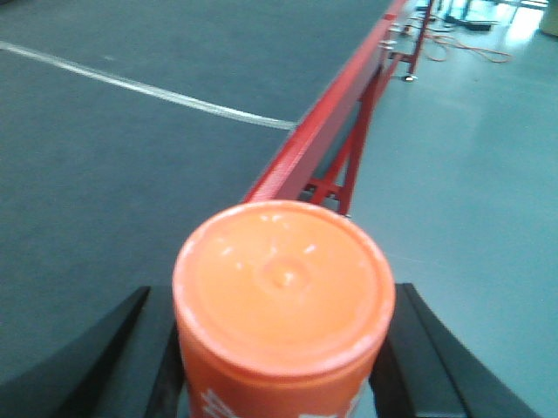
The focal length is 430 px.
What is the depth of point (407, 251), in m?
1.52
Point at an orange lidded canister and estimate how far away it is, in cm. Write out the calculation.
Position in the image: (284, 278)
Opposite edges: (173, 309), (394, 309)
Size in pixels = 394 - 173 = 221 px
Actual size ≈ 4.6 cm
Distance from the camera = focal length * actual size / size in pixels = 430 * 4.6 / 221 = 9.0 cm
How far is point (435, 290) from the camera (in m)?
1.40
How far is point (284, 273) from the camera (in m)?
0.10
